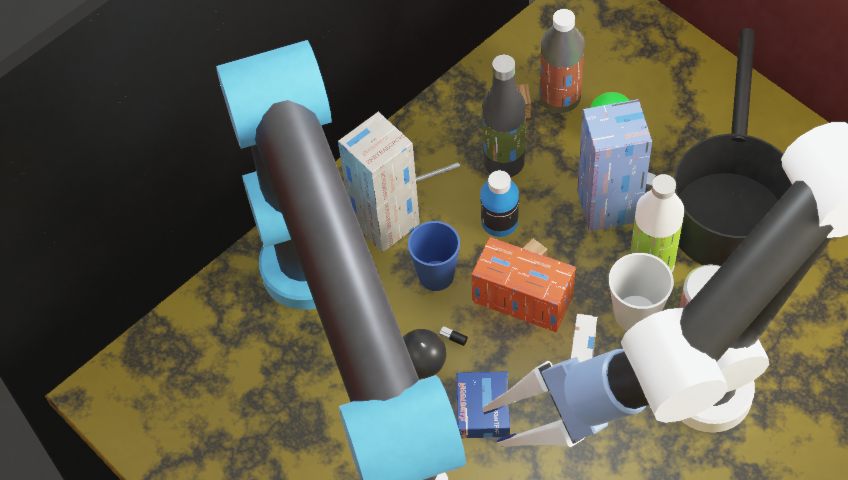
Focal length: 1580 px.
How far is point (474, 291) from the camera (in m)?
2.148
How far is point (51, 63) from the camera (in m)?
1.946
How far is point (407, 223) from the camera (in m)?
2.218
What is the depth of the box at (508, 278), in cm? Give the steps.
Physical size ≈ 13.4 cm
Opposite edges: (475, 267), (569, 300)
Size in pixels = sqrt((569 - 475)^2 + (300 - 267)^2) = 100 px
Distance from the camera = focal length * physical size / size in pixels = 1580 * 13.4 / 100 = 211.7 cm
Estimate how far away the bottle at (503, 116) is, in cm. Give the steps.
Physical size ≈ 5.9 cm
Opposite edges: (482, 116), (525, 116)
Size in pixels = 525 - 482 = 43 px
Distance from the camera = focal length * physical size / size in pixels = 1580 * 5.9 / 43 = 216.8 cm
